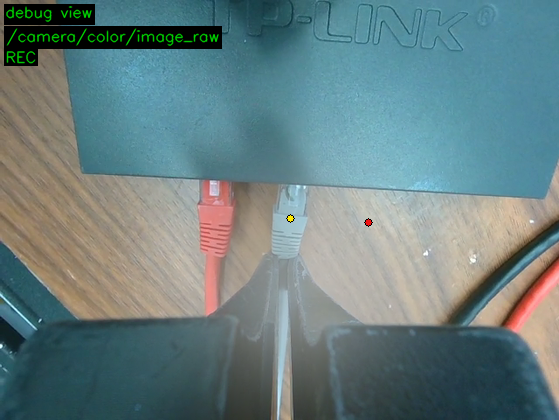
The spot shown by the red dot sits 6 inches from the camera.
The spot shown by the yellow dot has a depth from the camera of 5 inches.
